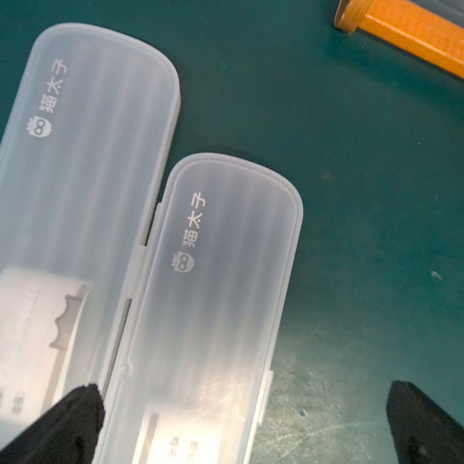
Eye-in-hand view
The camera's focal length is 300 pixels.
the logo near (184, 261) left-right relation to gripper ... left
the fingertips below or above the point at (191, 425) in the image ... above
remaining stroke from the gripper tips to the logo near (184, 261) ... 0.063 meters
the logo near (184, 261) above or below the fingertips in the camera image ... above
